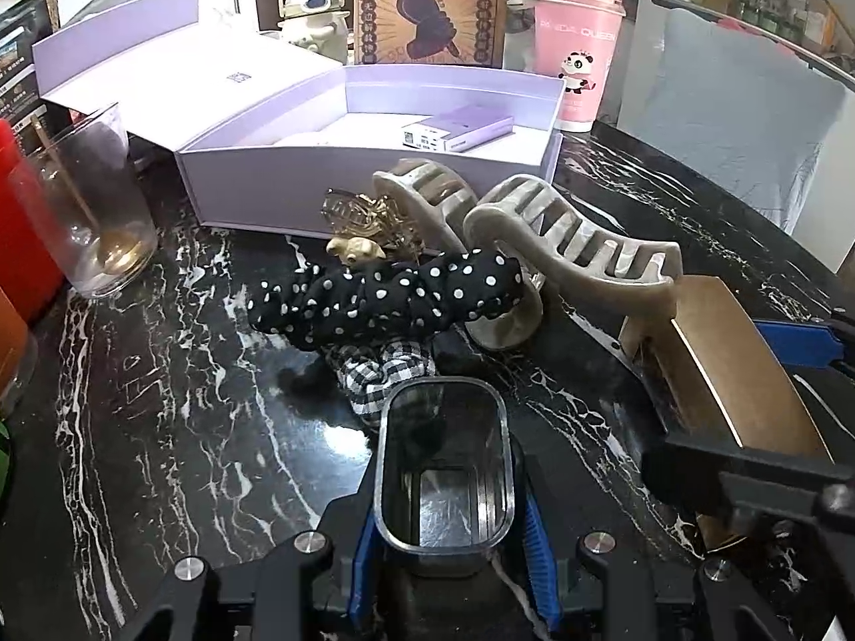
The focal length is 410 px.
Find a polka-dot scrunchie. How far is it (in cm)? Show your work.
Location: (316, 306)
Opposite edges: (381, 261), (390, 338)
Span in the image = √((390 - 381)² + (338 - 261)²) = 78 px
True span ≈ 2.6 cm
Distance from the camera = focal length · true span / span in the image = 410 · 2.6 / 78 = 13.7 cm
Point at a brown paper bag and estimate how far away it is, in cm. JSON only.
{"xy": [416, 14], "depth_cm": 29.7}
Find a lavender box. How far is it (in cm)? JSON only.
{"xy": [264, 122], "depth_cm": 25.8}
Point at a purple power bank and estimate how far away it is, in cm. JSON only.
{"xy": [460, 128], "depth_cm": 28.3}
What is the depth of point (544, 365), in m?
0.16
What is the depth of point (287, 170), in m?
0.19
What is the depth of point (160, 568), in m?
0.10
